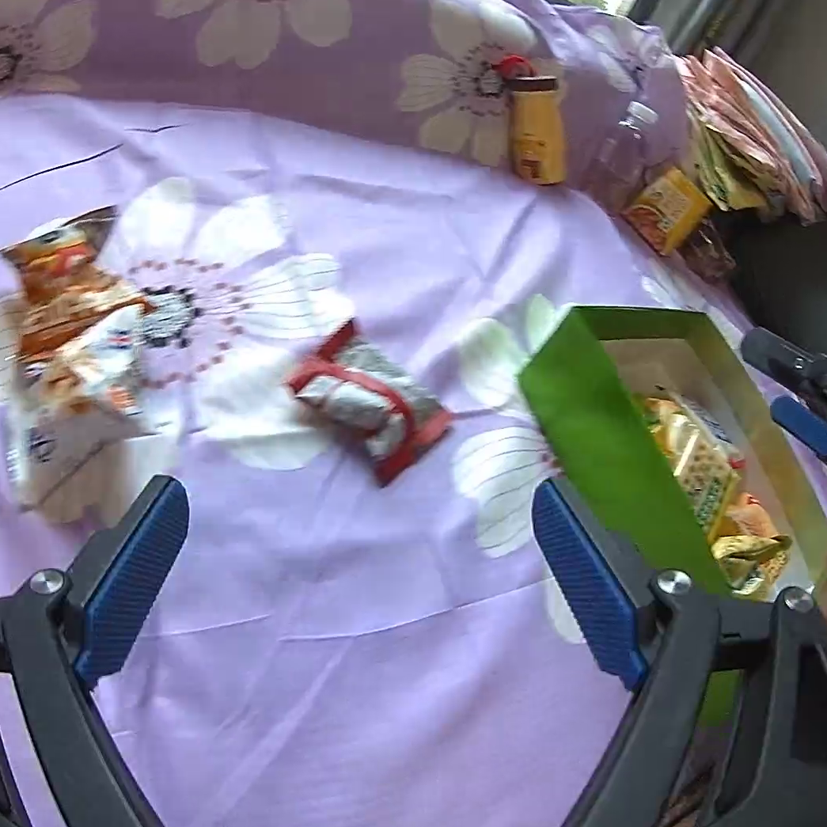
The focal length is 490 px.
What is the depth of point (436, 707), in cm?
17.3
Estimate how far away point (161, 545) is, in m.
0.09
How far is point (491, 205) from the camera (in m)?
0.47
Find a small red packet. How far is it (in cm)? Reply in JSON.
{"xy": [349, 381], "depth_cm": 26.0}
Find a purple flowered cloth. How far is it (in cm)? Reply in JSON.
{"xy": [358, 671], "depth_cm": 17.7}
